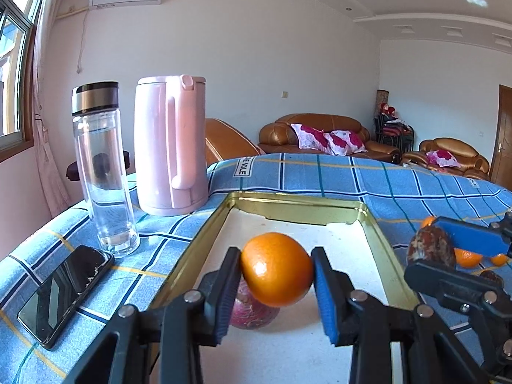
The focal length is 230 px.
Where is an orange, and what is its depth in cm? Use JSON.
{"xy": [277, 267], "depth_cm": 9.7}
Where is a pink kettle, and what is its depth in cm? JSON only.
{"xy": [172, 181], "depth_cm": 31.1}
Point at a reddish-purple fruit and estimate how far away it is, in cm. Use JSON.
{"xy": [250, 314], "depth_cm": 14.3}
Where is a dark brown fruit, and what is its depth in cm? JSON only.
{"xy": [430, 243], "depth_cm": 9.9}
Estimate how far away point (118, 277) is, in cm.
20.1
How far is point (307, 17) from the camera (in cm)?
253.7
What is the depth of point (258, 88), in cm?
257.5
